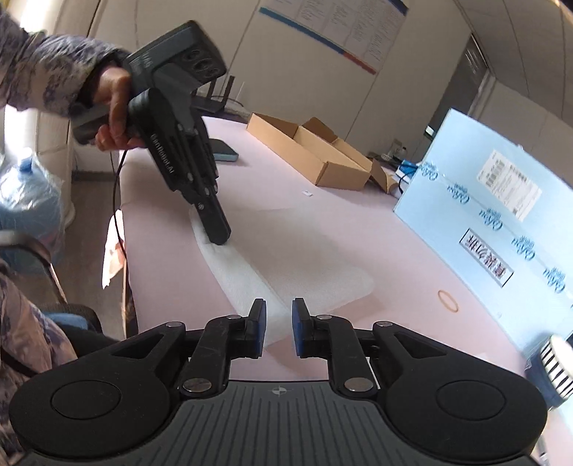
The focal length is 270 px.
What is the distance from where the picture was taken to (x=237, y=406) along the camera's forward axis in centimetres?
4.6

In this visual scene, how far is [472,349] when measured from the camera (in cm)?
26.3

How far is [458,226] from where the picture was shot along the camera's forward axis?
46.7 centimetres

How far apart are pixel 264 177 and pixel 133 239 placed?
0.249 m

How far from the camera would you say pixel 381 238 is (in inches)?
16.38

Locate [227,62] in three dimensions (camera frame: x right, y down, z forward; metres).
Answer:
(-0.346, -1.029, 1.401)

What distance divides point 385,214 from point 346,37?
180.6 cm

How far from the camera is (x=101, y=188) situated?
1377 millimetres

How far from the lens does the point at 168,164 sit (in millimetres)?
182

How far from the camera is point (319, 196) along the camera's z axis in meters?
0.455

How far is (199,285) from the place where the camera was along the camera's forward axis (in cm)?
20.0

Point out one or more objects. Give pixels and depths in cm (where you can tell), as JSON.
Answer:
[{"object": "cardboard tray", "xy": [314, 155]}, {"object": "phone", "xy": [223, 151], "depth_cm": 41.4}]

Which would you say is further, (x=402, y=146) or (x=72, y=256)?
(x=402, y=146)

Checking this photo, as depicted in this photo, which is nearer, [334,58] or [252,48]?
[252,48]

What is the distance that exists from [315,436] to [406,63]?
2779 mm

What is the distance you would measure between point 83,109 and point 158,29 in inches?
54.08

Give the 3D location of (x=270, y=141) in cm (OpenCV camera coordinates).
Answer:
(-3.5, -19.9, 57.6)

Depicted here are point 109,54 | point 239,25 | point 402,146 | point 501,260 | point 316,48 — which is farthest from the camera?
point 402,146
